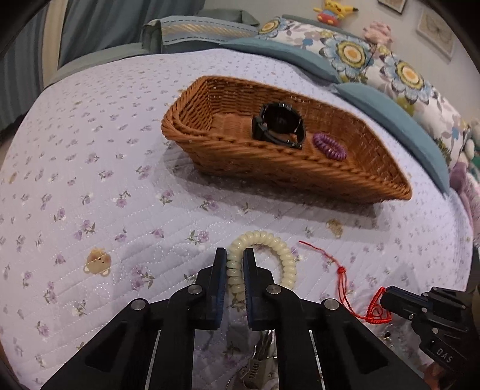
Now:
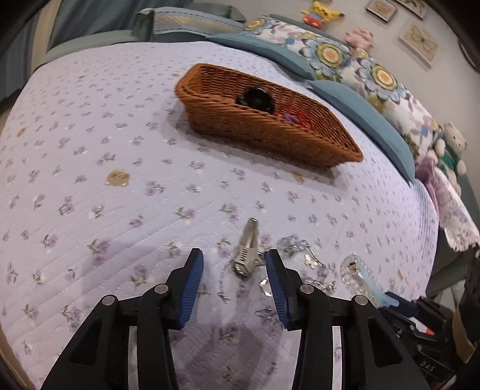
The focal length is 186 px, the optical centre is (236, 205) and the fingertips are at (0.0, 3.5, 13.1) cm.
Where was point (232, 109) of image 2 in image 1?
[244, 151]
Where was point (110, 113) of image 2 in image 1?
[96, 156]
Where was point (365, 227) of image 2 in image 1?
[406, 278]
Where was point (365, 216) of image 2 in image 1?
[407, 262]
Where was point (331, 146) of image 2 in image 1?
[377, 187]
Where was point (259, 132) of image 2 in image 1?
[284, 172]
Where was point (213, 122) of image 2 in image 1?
[222, 164]
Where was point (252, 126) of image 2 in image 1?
[274, 167]
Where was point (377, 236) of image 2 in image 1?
[418, 285]
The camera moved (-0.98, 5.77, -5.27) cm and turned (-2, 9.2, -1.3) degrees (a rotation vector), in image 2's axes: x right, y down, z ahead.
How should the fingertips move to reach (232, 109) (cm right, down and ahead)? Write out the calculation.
Match in image 1: (244, 151)
Lens distortion: too large to triangulate
Depth ~ 17.6 cm
Right of the camera ~ -0.3 cm
Down from the camera ~ -10.0 cm
Offset = (right, down, depth) - fingertips = (-0.3, -10.0, 17.6) - (0.0, 3.5, 13.1) = (-0.3, -13.5, 4.5) cm
If I closed now, would that point be between the fingertips? no
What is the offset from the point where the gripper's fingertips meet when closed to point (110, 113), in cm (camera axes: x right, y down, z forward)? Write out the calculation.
Match in image 1: (96, 156)
Lens distortion: noticeable, but triangulation still works here
With the camera's turn undone = (96, 156) rotated by (2, -9.2, 1.3) degrees = (42, 137)
Parallax in x = 42 - 110 = -68 px
Pixels from centre = 42 - 236 = -194 px
Depth = (focal length * move right - pixels from centre * move ahead) / parallax = (186 * (-0.98) - (-194) * (-5.27)) / (-68) = (-182.28 - 1022.38) / (-68) = -1204.66 / (-68) = 17.7 cm
Right of the camera ~ -16.3 cm
Down from the camera ~ -11.8 cm
Offset = (right, down, depth) - fingertips = (-16.3, -11.8, 17.7) - (0.0, 3.5, 13.1) = (-16.3, -15.3, 4.6) cm
If I closed now, would that point be between the fingertips? no
